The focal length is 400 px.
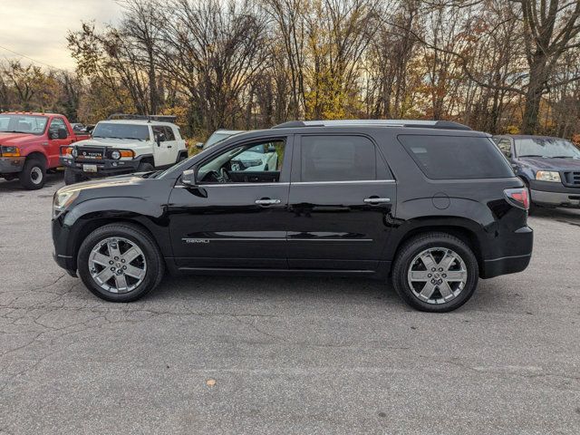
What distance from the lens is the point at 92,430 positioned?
7.46ft

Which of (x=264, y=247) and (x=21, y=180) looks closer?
(x=264, y=247)

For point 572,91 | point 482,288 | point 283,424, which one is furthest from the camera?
point 572,91

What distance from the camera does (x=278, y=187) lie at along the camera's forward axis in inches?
151

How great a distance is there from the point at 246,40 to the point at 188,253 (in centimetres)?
1448

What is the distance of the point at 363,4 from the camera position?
15.3m

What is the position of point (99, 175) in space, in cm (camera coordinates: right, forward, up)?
(-482, 1016, 106)

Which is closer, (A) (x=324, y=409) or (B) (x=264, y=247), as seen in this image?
(A) (x=324, y=409)

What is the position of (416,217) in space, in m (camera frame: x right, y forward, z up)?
(1.17, 3.72, 0.00)

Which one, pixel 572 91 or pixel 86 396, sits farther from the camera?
pixel 572 91

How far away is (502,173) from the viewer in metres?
3.84

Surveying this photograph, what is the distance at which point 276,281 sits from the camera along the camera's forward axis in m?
4.58

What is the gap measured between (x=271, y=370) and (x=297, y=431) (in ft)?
2.07

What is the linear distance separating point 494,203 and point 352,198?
1323 mm

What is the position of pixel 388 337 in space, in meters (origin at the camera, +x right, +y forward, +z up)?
(0.82, 3.36, -1.00)

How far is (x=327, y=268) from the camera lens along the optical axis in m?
3.92

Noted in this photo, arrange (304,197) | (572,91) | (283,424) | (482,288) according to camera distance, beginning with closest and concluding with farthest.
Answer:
(283,424), (304,197), (482,288), (572,91)

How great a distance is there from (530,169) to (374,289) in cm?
604

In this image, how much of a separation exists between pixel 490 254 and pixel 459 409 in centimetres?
176

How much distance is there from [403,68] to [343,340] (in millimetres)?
16567

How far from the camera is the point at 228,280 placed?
15.1 feet

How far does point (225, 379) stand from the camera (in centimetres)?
276

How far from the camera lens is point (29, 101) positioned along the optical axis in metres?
46.8
